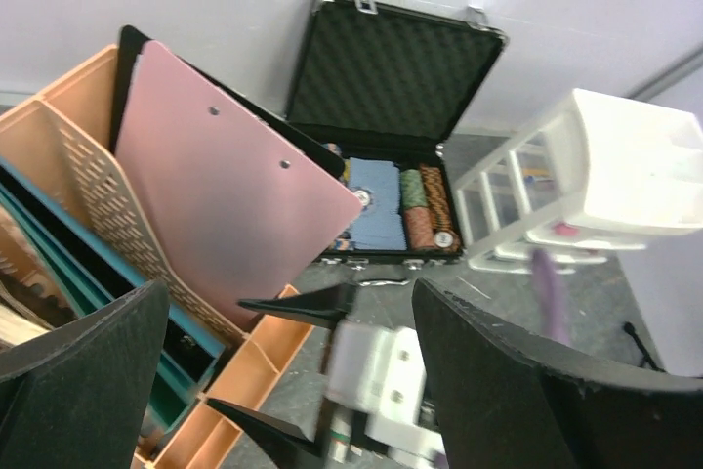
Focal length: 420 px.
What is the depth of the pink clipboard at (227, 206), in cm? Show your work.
Real size ≈ 21.8 cm
Endpoints: (123, 123), (304, 267)
Apparent size = √((304 - 123)² + (267 - 123)²) = 231 px
Depth = focal length · real size / apparent size = 420 · 21.8 / 231 = 39.6 cm
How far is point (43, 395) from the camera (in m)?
0.074
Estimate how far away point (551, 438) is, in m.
0.069
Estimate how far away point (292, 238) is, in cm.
40.0
